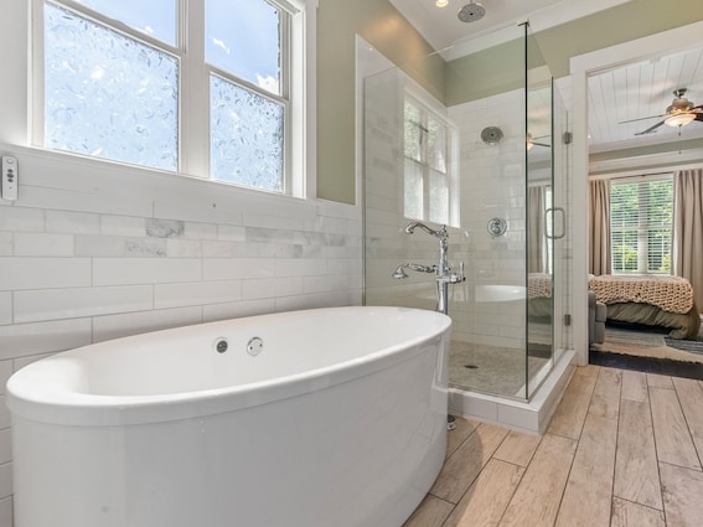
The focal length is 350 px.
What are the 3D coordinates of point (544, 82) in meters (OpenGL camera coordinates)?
(1.39, 1.30, -2.47)

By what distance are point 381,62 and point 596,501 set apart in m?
2.84

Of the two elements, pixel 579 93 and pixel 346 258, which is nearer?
pixel 346 258

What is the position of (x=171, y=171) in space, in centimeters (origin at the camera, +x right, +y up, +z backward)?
(-77, 39, -155)

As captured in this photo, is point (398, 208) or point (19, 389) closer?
point (19, 389)

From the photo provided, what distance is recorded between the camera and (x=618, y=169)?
587 cm

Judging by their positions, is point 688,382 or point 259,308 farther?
point 688,382

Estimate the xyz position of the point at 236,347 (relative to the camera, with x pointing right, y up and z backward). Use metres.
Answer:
(-0.46, -0.34, -1.45)

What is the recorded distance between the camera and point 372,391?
934mm

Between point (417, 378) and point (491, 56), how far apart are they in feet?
8.62

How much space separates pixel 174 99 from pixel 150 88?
9 cm

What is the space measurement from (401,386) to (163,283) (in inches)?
40.9

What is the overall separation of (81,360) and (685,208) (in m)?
7.49

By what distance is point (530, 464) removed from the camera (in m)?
1.40

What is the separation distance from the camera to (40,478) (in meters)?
0.65

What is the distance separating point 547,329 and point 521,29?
1922mm

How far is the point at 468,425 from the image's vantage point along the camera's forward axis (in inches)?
68.3

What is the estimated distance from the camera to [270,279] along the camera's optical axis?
1876 mm

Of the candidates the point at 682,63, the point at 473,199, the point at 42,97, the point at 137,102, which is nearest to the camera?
the point at 42,97

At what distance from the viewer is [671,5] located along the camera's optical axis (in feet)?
8.08

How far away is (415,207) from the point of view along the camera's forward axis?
2698mm

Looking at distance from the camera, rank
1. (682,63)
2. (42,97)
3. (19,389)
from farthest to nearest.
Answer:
(682,63) > (42,97) > (19,389)

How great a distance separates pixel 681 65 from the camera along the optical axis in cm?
336
